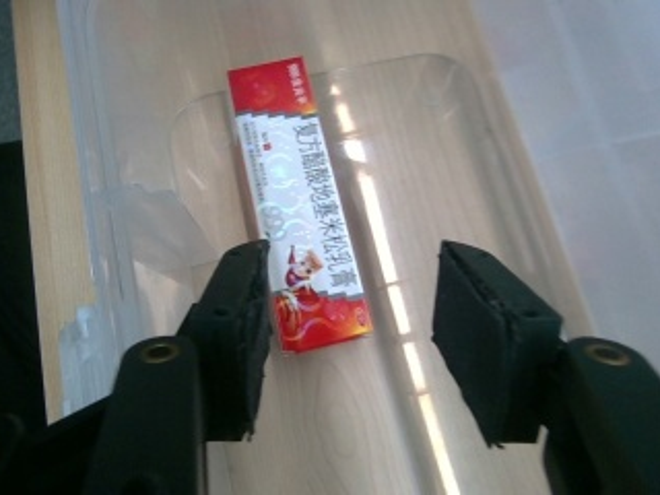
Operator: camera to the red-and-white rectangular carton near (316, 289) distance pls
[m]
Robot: 0.192 metres
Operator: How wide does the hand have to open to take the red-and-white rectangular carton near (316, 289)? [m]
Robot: 0.037 metres
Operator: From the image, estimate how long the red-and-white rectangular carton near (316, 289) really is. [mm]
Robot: 136 millimetres
